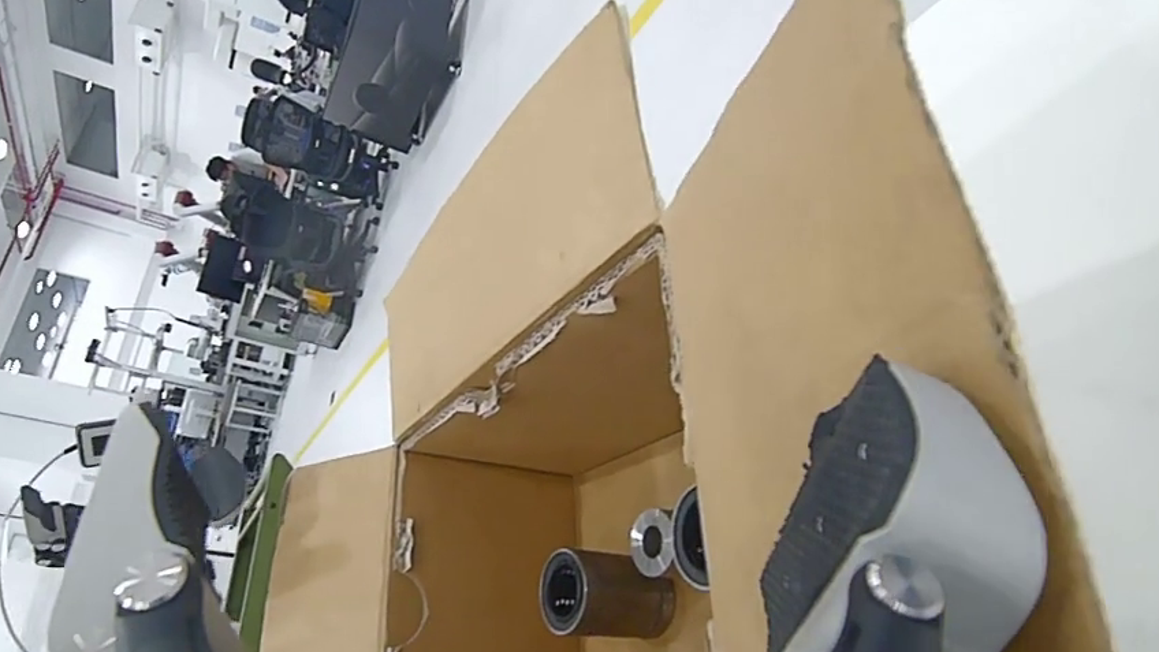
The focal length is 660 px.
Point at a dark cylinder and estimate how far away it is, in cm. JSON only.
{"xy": [596, 596], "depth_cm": 40.1}
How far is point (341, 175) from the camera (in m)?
3.979
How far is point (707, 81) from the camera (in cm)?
159.3
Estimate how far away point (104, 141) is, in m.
6.818
